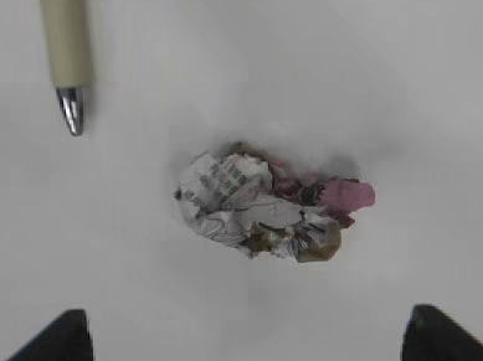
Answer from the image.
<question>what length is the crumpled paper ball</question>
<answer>Roughly 5.8 cm at its longest.</answer>
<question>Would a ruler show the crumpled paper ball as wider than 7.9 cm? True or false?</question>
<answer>false</answer>
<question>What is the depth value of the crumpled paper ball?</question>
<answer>The crumpled paper ball sits about 19.3 cm away.</answer>
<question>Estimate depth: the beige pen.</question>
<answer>Depth: 18.6 cm.</answer>
